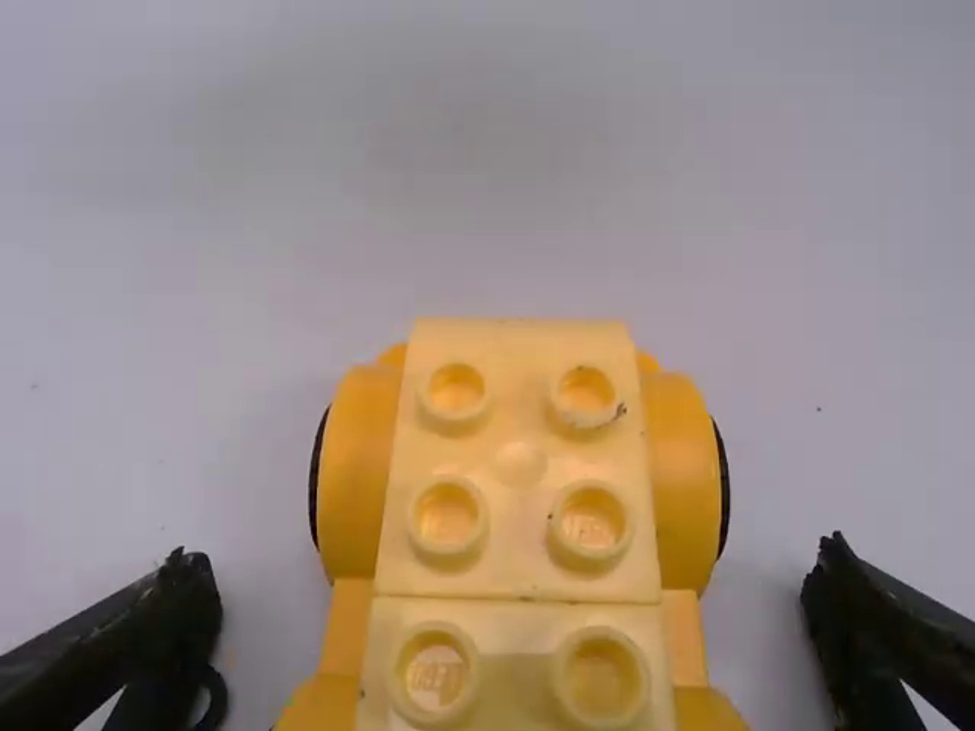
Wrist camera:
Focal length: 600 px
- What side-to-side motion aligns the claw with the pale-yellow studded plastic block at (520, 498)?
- Right by 0.002 m.
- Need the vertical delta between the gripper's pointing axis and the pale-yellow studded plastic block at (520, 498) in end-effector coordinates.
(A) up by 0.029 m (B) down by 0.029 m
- (A)
